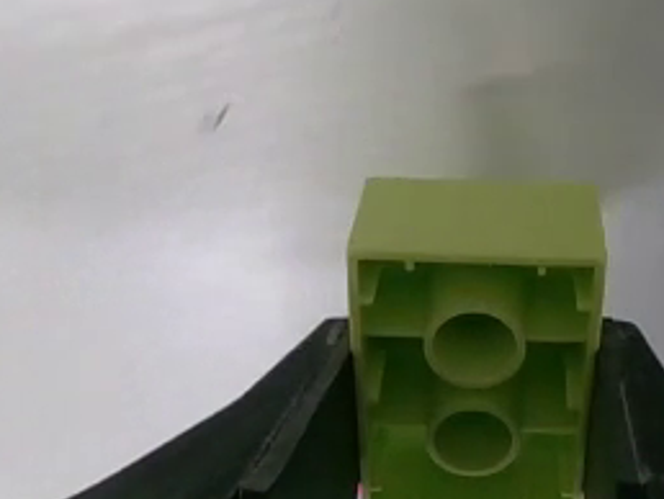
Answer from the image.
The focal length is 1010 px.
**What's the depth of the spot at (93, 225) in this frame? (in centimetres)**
Approximately 18.0 cm.

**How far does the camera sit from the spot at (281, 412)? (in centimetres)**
Approximately 10.8 cm.

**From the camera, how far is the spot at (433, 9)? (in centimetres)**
Approximately 15.1 cm.

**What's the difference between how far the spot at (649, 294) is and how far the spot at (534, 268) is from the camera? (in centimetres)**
Approximately 3.8 cm.

